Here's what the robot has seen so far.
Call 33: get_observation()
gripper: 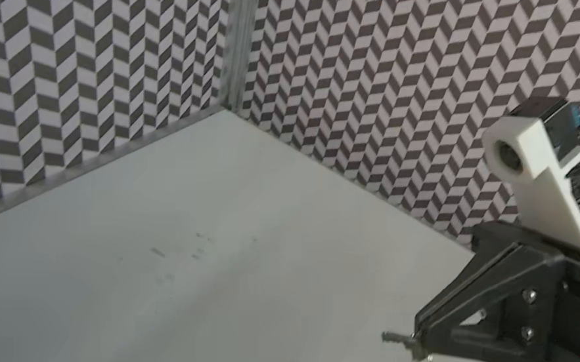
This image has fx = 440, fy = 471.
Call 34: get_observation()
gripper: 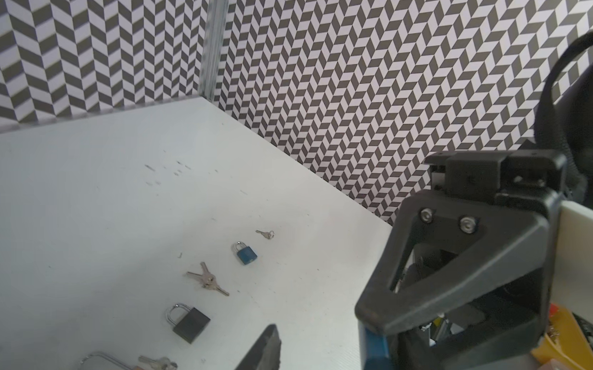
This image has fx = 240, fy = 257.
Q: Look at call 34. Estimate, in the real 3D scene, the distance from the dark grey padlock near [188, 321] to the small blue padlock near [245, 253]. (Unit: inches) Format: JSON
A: {"value_in": 5.0}
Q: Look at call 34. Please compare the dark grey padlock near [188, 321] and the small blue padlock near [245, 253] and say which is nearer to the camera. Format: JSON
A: {"value": "dark grey padlock"}
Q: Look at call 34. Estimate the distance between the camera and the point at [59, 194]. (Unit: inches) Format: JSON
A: {"value_in": 16.2}
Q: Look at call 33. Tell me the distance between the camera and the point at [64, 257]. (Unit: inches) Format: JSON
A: {"value_in": 23.0}
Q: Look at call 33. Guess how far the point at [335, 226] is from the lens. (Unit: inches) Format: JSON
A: {"value_in": 27.3}
